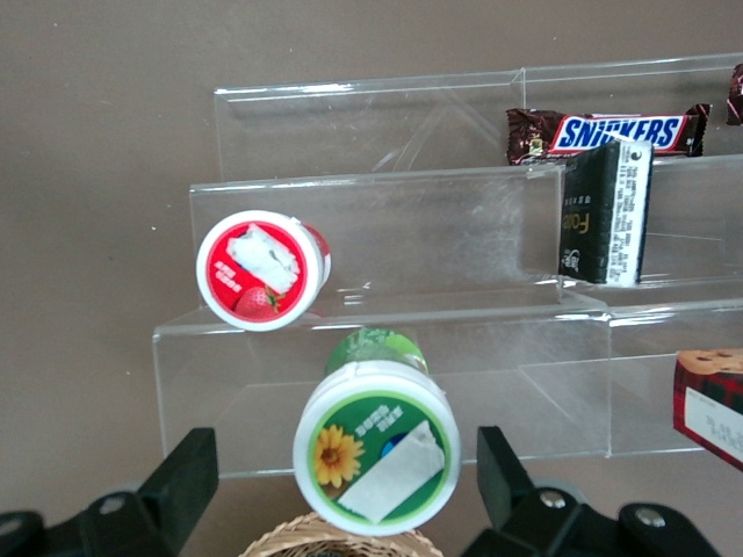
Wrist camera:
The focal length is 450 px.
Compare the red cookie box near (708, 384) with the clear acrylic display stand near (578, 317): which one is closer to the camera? The red cookie box
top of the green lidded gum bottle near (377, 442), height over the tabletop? Roughly 9.2 inches
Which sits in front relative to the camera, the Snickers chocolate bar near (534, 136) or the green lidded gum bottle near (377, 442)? The green lidded gum bottle
